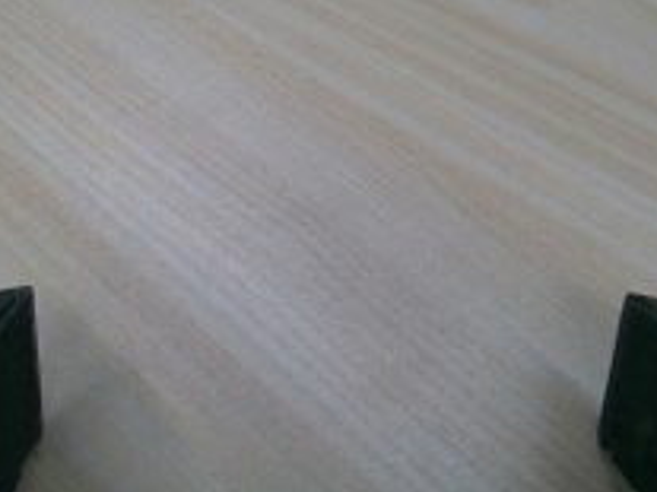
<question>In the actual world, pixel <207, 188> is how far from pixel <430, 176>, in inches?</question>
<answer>1.6 in.</answer>
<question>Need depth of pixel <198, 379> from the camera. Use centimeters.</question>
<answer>10.4 cm.</answer>
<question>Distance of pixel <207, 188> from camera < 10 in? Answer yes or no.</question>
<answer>Yes.</answer>
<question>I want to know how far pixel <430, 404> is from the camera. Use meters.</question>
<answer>0.106 m.</answer>
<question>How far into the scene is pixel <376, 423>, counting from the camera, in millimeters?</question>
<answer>104 mm.</answer>
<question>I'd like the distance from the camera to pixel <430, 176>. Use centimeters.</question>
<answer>12.8 cm.</answer>
